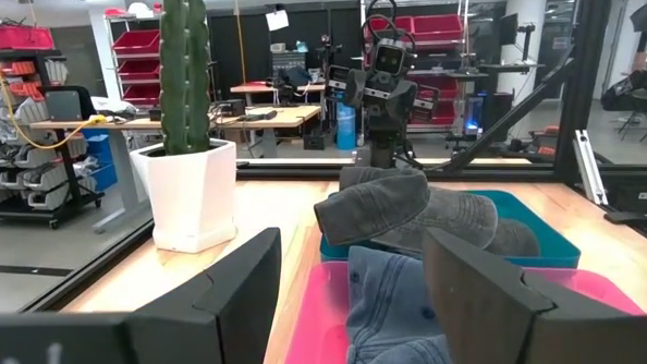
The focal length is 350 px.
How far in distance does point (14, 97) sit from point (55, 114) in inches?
9.77

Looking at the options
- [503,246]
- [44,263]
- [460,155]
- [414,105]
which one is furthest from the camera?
[44,263]

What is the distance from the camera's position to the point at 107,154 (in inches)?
119.80

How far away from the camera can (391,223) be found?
37.2cm

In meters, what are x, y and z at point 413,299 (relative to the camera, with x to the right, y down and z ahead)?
(0.071, 0.092, 0.276)

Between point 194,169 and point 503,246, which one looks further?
point 194,169

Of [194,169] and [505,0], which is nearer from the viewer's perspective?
[194,169]

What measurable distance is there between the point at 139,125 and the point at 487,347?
7.545 ft

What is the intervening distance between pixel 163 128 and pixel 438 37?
152.15 inches

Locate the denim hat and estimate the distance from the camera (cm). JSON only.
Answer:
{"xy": [390, 311], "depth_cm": 27.6}

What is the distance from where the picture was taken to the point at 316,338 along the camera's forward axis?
34.0cm

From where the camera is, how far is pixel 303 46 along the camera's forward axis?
3926 mm

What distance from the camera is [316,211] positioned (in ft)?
1.191

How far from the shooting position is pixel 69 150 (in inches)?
101.73

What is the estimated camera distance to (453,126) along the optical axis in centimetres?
366.2

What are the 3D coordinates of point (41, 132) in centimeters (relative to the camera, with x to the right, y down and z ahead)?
(-189.1, -33.3, 233.7)

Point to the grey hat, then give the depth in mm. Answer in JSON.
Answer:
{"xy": [407, 207], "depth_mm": 378}

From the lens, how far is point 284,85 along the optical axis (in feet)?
11.113

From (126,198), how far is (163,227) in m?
2.416
